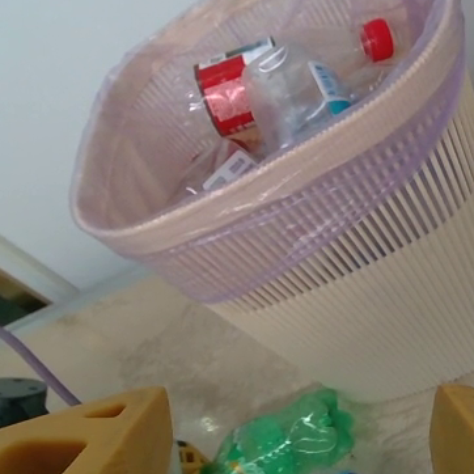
Q1. Is it the bin at (358, 253) or the green bottle that is farther from the gripper's fingertips?
A1. The green bottle.

Q2. Measured against the green bottle, does the red cap at (377, 37) sit left or right in the frame?
A2. Right.

Q3. On screen, is the bin at (358, 253) positioned down or up compared with the red cap at (377, 37)?
A3. Down.

